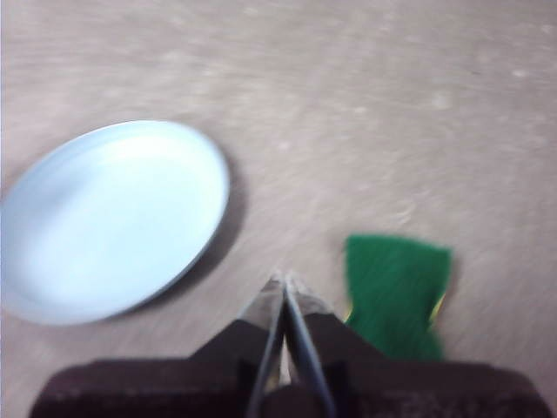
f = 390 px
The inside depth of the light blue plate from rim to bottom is 2 centimeters.
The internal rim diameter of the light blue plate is 19 centimeters.
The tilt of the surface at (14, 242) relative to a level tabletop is 34°.
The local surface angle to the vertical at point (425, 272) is 62°.
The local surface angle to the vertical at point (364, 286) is 83°.
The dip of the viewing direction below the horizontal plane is 54°.
